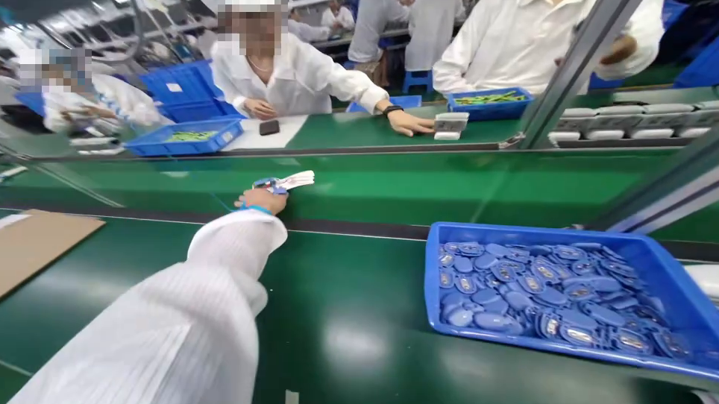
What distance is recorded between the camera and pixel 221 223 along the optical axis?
0.306 m

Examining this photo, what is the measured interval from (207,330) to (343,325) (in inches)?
16.09

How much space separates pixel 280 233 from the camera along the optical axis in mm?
352

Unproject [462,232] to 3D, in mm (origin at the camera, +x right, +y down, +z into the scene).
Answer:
(156, 64, 365)

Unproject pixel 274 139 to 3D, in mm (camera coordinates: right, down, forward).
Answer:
(-296, -284, 805)

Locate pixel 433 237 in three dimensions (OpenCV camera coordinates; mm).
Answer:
(100, 66, 323)

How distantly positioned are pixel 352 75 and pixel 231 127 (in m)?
0.505

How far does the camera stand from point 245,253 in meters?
0.268

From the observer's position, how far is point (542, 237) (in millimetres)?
337

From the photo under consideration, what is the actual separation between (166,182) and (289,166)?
0.730m

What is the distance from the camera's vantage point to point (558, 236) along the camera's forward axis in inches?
13.04

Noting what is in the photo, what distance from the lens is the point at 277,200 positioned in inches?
17.20

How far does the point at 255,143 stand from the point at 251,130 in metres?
0.167

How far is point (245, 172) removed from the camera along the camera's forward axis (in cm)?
119.6

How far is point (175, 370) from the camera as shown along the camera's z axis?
4.51 inches

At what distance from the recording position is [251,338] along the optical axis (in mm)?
179

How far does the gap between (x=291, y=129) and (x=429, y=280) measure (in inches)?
34.13
